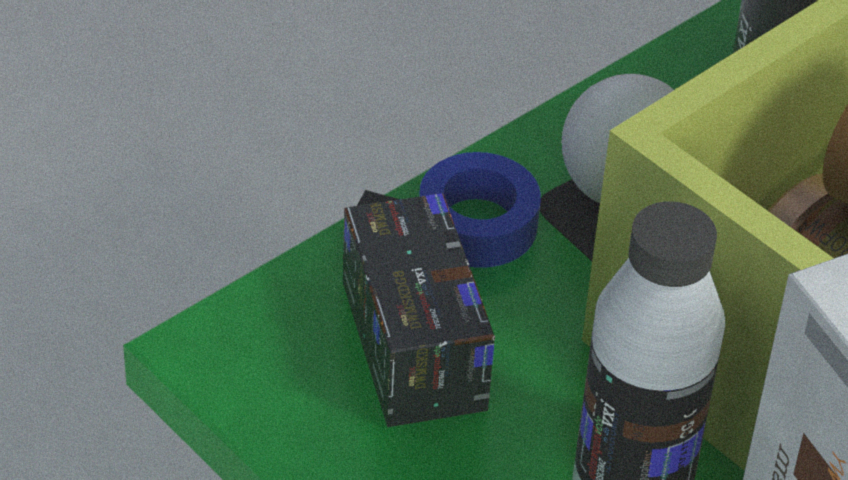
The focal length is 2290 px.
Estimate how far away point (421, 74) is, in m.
1.991
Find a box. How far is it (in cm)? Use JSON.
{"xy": [417, 310], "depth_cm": 90.9}
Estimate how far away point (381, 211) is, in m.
0.948
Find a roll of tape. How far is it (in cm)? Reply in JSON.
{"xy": [496, 188], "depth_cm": 101.4}
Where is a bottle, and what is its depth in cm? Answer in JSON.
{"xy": [653, 353], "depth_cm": 82.1}
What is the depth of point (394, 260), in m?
0.928
